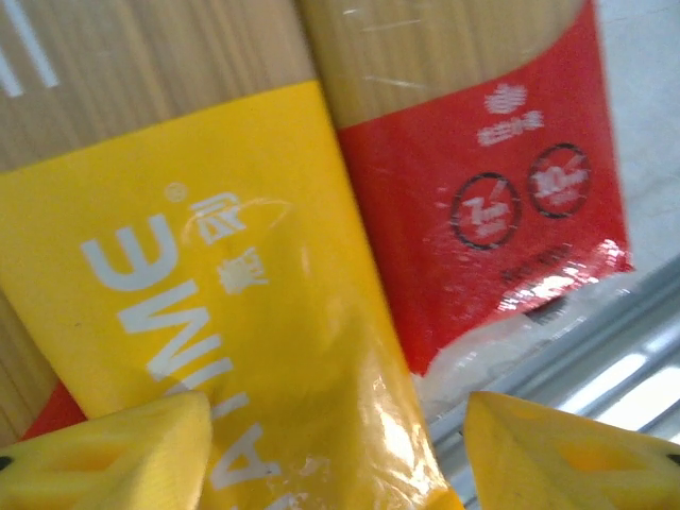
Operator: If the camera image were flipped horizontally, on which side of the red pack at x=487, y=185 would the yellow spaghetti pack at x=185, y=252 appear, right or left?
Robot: Right
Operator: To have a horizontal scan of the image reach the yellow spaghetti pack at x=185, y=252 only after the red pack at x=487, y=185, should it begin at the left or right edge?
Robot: Right
